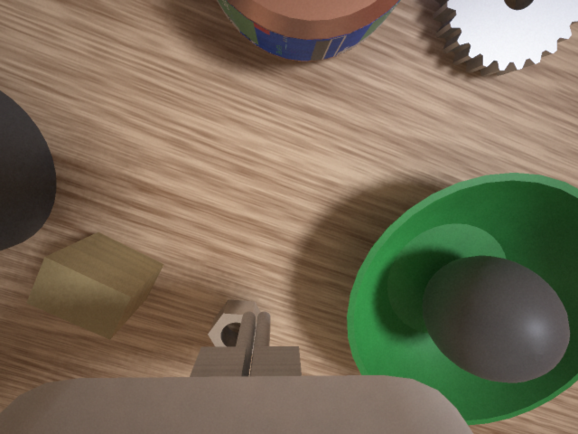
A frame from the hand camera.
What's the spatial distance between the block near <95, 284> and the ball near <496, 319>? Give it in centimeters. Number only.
15.7
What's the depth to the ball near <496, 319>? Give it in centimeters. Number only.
10.4
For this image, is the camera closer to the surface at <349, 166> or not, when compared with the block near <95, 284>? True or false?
false
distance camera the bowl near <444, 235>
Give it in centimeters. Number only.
14.5
